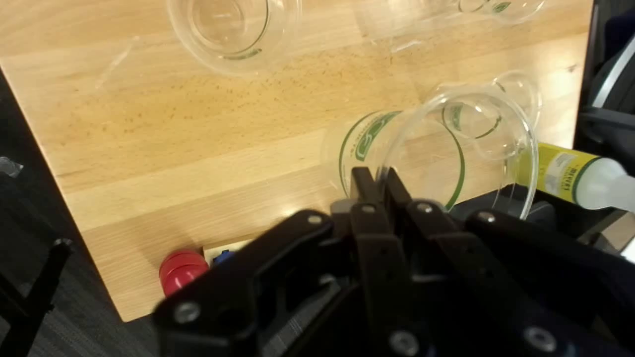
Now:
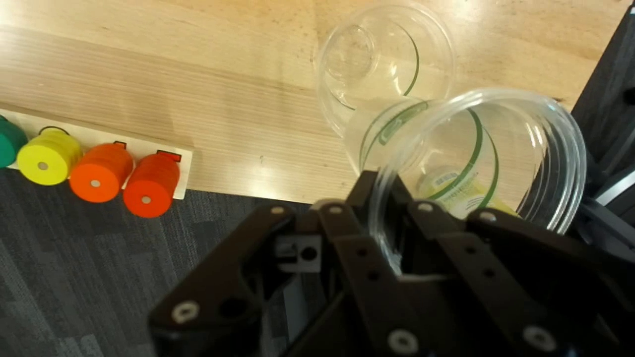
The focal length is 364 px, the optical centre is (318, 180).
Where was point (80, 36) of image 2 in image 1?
[282, 188]
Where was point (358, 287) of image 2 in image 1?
on the gripper
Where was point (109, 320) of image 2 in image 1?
out of view
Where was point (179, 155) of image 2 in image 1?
hidden
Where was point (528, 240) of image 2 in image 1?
on the gripper
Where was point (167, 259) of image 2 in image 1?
hidden
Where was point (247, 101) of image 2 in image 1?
hidden
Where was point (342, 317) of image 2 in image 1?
on the gripper
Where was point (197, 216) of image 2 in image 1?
hidden
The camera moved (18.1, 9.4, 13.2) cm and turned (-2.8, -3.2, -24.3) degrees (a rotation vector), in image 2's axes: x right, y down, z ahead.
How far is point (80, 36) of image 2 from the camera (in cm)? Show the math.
Same point in image 1: (282, 188)
Lens distortion: small
Corrected for the turn = (282, 188) rotated by (2.8, 3.2, 24.3) degrees = (305, 159)
Disparity in x = 305 - 80 = 225 px
Pixels from centre = 305 - 318 = -13 px
Depth = (focal length * move right - pixels from centre * move ahead) / disparity = (364 * 18.1 - (-13) * 13.2) / 225 = (6588.4 - (-171.6)) / 225 = 6760 / 225 = 30.0 cm
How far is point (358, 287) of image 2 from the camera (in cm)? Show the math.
Same point in image 1: it moves with the camera, so can't triangulate
Depth ~ 8.2 cm
